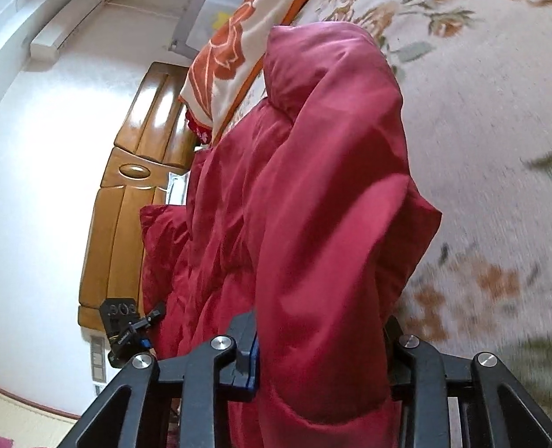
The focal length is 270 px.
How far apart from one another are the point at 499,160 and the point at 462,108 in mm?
59

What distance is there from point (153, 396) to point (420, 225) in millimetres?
108

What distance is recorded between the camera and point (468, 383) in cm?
5.6

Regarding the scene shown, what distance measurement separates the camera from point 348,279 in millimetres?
69

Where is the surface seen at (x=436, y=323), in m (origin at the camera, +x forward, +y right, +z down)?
(0.154, 0.108, 0.070)

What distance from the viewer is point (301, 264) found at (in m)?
0.079

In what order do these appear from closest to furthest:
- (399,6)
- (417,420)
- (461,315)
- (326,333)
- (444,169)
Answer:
(417,420) < (326,333) < (461,315) < (444,169) < (399,6)

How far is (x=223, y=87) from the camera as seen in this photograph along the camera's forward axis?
3.023ft

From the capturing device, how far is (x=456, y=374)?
0.200ft

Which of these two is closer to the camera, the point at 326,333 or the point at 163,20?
the point at 326,333

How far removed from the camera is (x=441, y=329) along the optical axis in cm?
14.9

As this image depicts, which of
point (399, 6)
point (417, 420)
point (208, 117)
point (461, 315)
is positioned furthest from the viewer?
point (208, 117)

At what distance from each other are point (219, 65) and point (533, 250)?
3.551 ft

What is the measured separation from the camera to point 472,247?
0.142 metres

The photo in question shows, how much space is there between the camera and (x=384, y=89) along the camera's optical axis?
0.093 m

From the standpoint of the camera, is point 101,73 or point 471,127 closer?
point 471,127

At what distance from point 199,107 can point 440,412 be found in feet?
4.082

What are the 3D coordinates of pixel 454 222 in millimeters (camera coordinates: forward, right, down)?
(159, 123, 0)

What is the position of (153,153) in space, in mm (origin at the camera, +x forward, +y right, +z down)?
(1372, -692, -383)

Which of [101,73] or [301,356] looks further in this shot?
[101,73]

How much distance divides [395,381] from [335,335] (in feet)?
0.091

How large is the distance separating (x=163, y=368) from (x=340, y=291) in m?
0.060

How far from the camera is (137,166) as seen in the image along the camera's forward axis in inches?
52.11
